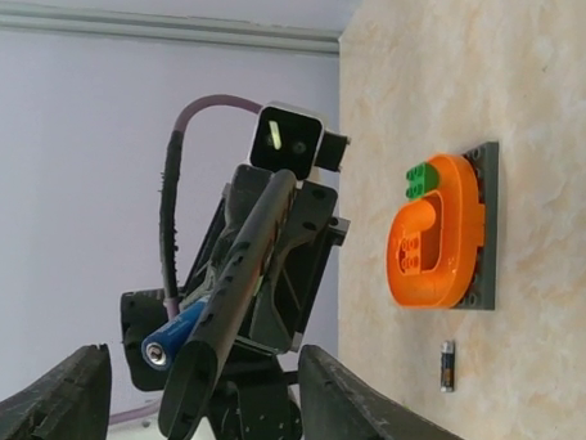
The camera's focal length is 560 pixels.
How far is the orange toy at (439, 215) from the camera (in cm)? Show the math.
Physical size ≈ 12.4 cm
Endpoints: (428, 306), (447, 154)
Size in the image = √((447 - 428)² + (306 - 154)²) = 153 px
Depth = focal length · physical size / size in the image = 560 · 12.4 / 153 = 45.4 cm
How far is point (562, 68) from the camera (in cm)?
35.3
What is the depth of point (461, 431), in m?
0.450
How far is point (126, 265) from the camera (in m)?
0.841
